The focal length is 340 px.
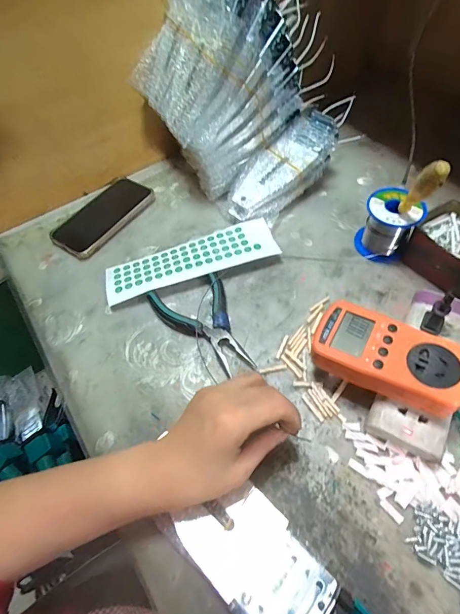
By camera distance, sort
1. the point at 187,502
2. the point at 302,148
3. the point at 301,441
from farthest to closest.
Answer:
1. the point at 302,148
2. the point at 301,441
3. the point at 187,502

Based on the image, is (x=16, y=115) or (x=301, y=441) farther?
(x=16, y=115)

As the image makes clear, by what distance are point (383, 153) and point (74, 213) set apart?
1.628 ft

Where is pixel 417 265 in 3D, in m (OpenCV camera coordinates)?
(0.228, -0.050, 0.410)

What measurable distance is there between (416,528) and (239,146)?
0.48 metres

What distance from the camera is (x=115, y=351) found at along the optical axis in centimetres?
38.1

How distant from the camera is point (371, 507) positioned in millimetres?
288

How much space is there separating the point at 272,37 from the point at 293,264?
0.27 metres

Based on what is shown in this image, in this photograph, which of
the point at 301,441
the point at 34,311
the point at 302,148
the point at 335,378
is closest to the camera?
the point at 301,441

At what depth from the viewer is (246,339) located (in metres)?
0.38

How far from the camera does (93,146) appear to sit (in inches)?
19.80

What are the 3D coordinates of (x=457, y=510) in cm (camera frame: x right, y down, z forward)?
(18.9, 16.9, 28.0)

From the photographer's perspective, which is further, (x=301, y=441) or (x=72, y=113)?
(x=72, y=113)

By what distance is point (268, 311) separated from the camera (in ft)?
1.32

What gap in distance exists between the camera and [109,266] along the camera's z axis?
0.45 metres

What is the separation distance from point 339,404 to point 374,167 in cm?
38.5

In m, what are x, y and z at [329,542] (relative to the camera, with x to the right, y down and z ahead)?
(0.081, 0.192, 0.275)

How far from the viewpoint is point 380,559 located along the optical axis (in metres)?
0.27

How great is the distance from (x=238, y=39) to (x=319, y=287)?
29.6 centimetres

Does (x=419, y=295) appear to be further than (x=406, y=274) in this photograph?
No

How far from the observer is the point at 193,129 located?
427 millimetres

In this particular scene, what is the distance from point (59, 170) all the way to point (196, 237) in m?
0.22

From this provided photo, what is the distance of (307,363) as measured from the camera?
1.180ft
